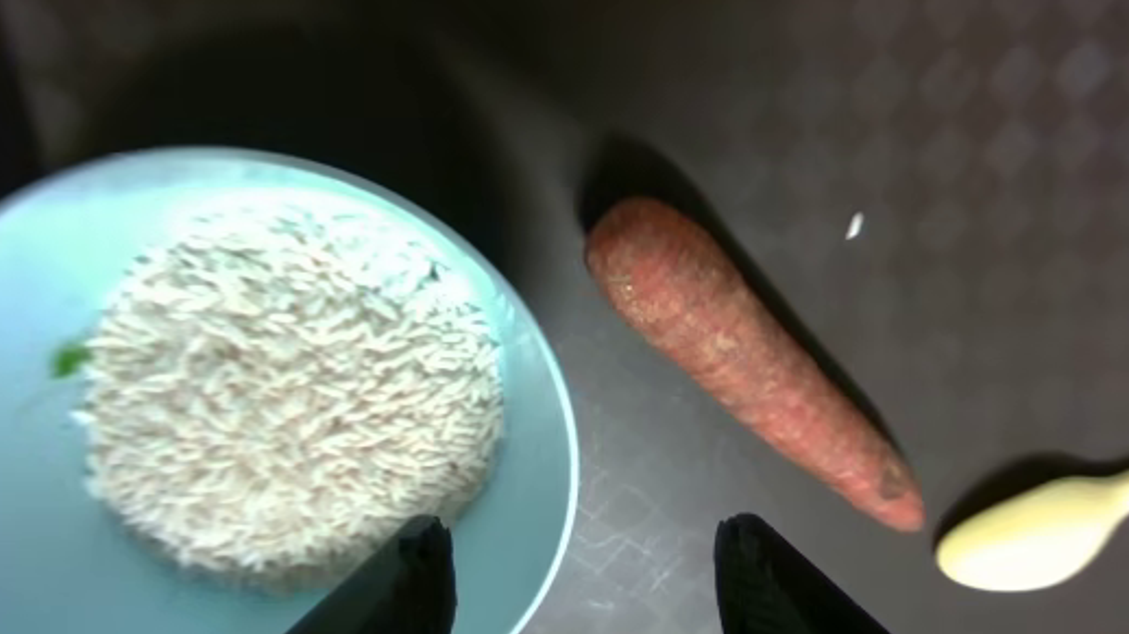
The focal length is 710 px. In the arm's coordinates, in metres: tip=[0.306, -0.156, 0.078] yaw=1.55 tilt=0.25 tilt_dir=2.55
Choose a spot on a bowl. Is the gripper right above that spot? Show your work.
Bowl: pixel (77, 608)
Spot straight below the gripper: (543, 424)
Gap right in the picture ≈ -0.095 m
Gap up in the picture ≈ -0.042 m
Picture right, in the arm's axes = (cos(yaw), sin(yaw)) = (cos(1.55), sin(1.55)) = (0.021, 1.000)
Picture up, in the arm's axes = (-sin(yaw), cos(yaw)) = (-1.000, 0.021)
Move = gap right × picture right + gap up × picture up = -0.095 × (0.021, 1.000) + (-0.042) × (-1.000, 0.021) = (0.040, -0.096) m
Goal = tip + move = (0.306, -0.156) + (0.040, -0.096) = (0.346, -0.252) m
Distance to move = √(0.040² + (-0.096)²) = 0.104 m
Lined up (within 0.02 m)? 0.104 ≥ 0.02, so no
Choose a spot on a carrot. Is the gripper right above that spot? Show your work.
Carrot: pixel (668, 277)
Spot straight below the gripper: (543, 424)
Gap right in the picture ≈ 0.027 m
Gap up in the picture ≈ 0.025 m
Picture right, in the arm's axes = (cos(yaw), sin(yaw)) = (cos(1.55), sin(1.55)) = (0.021, 1.000)
Picture up, in the arm's axes = (-sin(yaw), cos(yaw)) = (-1.000, 0.021)
Move = gap right × picture right + gap up × picture up = 0.027 × (0.021, 1.000) + 0.025 × (-1.000, 0.021) = (-0.024, 0.028) m
Goal = tip + move = (0.306, -0.156) + (-0.024, 0.028) = (0.282, -0.128) m
Distance to move = √((-0.024)² + 0.028²) = 0.037 m
Lined up (within 0.02 m)? 0.037 ≥ 0.02, so no
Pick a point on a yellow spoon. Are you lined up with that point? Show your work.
Yellow spoon: pixel (1021, 547)
Spot straight below the gripper: (543, 424)
Gap right in the picture ≈ 0.142 m
Gap up in the picture ≈ -0.062 m
Picture right, in the arm's axes = (cos(yaw), sin(yaw)) = (cos(1.55), sin(1.55)) = (0.021, 1.000)
Picture up, in the arm's axes = (-sin(yaw), cos(yaw)) = (-1.000, 0.021)
Move = gap right × picture right + gap up × picture up = 0.142 × (0.021, 1.000) + (-0.062) × (-1.000, 0.021) = (0.065, 0.141) m
Goal = tip + move = (0.306, -0.156) + (0.065, 0.141) = (0.371, -0.015) m
Distance to move = √(0.065² + 0.141²) = 0.155 m
Lined up (within 0.02 m)? 0.155 ≥ 0.02, so no
